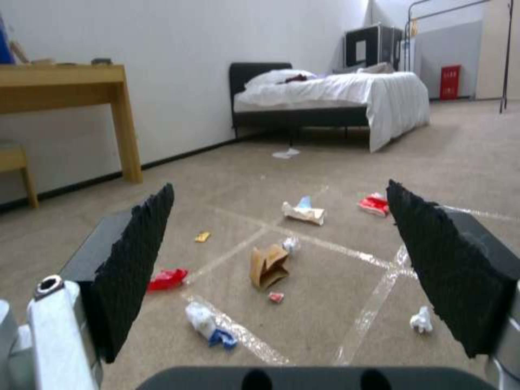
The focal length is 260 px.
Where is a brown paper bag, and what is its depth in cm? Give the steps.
Location: (268, 270)
Opposite edges: (250, 267), (283, 266)
Apparent span = sqrt((283 - 250)^2 + (267 - 266)^2) = 33 px
Real span ≈ 12.8 cm
Depth = focal length * real span / apparent span = 260 * 12.8 / 33 = 100.8 cm
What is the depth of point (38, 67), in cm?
186.5
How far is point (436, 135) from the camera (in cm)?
283.0
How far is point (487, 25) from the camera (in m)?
5.042
